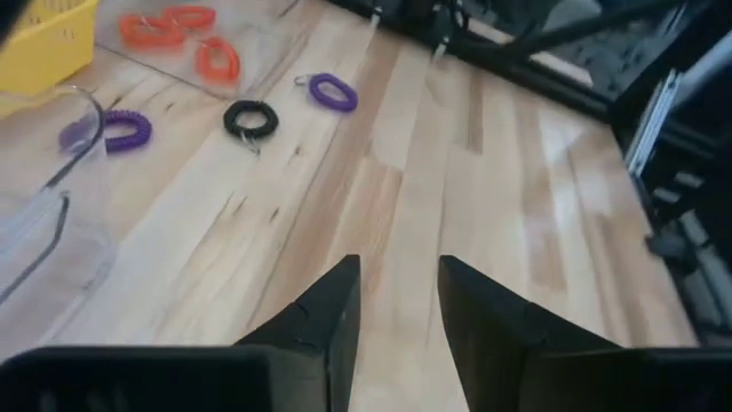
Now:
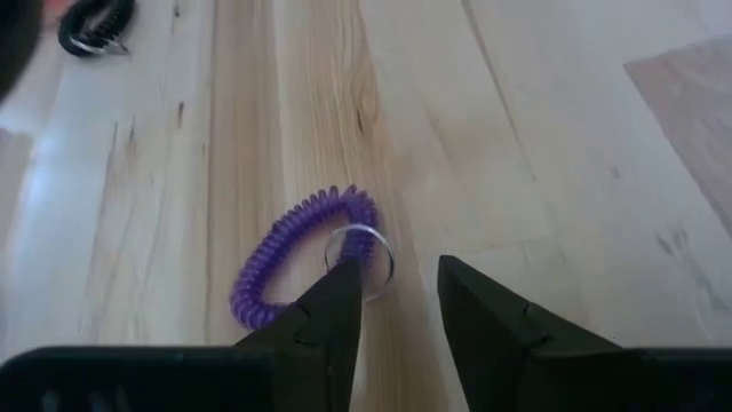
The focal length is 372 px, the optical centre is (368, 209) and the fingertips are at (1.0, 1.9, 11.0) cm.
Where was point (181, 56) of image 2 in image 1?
[288, 182]
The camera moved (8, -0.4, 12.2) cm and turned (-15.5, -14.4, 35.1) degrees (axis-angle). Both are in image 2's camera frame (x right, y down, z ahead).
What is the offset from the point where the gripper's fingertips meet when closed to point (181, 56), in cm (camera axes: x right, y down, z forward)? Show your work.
In image 1: (288, 182)
Lens distortion: small
Corrected for the turn = (288, 182) rotated by (15.5, 14.4, -35.1) degrees = (345, 109)
Parallax in x = 345 − 181 = 164 px
Pixels from centre = 345 − 368 = -23 px
Depth = (focal length × move right − pixels from centre × move ahead) ÷ parallax = (372 × 8 − (-23) × 12.2) ÷ 164 = (2976 − (-280.6)) ÷ 164 = 3256.6 ÷ 164 = 19.9 cm
Right of the camera ≈ -10.1 cm
Down from the camera ≈ -8.3 cm
From the fingertips = (right, down, depth) − fingertips = (-10.1, -8.3, 19.9) − (1.0, 1.9, 11.0) = (-11.1, -10.2, 8.9) cm
Is that point where the fingertips would close? no
